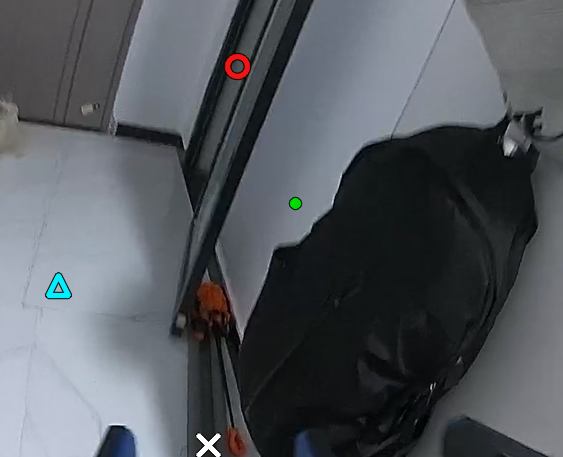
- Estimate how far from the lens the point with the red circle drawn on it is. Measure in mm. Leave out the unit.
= 1862
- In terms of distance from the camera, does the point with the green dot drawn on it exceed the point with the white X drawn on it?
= Yes.
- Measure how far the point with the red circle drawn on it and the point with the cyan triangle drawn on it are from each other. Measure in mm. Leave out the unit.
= 1224
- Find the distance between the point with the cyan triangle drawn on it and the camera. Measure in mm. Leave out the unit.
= 1075
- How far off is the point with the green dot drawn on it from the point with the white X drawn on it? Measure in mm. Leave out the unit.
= 542
